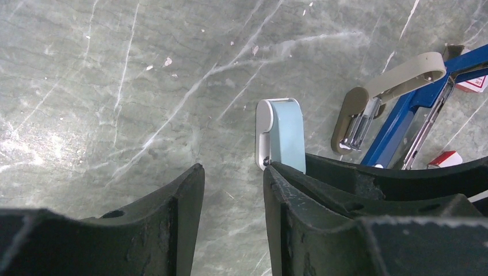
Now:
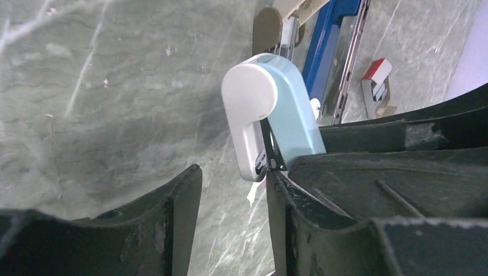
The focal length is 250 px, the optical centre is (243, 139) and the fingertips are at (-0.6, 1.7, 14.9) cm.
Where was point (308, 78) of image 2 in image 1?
[377, 147]
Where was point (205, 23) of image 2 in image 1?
[313, 87]
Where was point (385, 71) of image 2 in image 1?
[453, 163]
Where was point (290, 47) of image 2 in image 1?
[369, 118]
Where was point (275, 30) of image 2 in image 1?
[361, 103]
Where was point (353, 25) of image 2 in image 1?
[427, 114]
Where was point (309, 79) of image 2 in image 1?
[378, 148]
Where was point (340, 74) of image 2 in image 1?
[407, 151]
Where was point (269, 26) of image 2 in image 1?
[357, 100]
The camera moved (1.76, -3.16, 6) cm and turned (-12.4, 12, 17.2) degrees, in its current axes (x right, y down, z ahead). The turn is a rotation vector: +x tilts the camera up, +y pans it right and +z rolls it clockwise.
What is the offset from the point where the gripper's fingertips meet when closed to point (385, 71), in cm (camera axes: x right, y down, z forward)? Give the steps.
In image 1: (453, 163)
Lens distortion: too large to triangulate
Estimated depth ≈ 29.2 cm
Right of the camera ≈ 16.9 cm
Down from the camera ≈ -8.1 cm
Offset = (right, down, depth) - fingertips = (16.9, -8.1, 29.2) - (-0.6, 1.7, 14.9) = (17.5, -9.8, 14.3) cm
Between the fingers? no
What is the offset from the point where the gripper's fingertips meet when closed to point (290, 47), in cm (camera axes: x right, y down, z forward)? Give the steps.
In image 1: (369, 118)
Lens distortion: small
Corrected for the turn = (369, 118) rotated by (12.4, -12, -17.2) degrees = (295, 37)
Parallax in y = 37 - 47 = -10 px
Pixels from centre = 37 - 139 = -102 px
Depth = (focal length · move down - pixels from centre · move ahead) / parallax = (250 · (-3.16) - (-102) · 6) / (-10) = (-790 - (-612)) / (-10) = -178 / (-10) = 17.8 cm
Right of the camera = (x - centre x) · depth / focal length = (290 - 243) · 17.8 / 250 = 3.3 cm
Down from the camera = (y - centre y) · depth / focal length = (47 - 139) · 17.8 / 250 = -6.6 cm
Offset = (right, down, depth) - fingertips = (3.3, -6.6, 17.8) - (-0.6, 1.7, 14.9) = (3.9, -8.3, 2.9) cm
Between the fingers? no
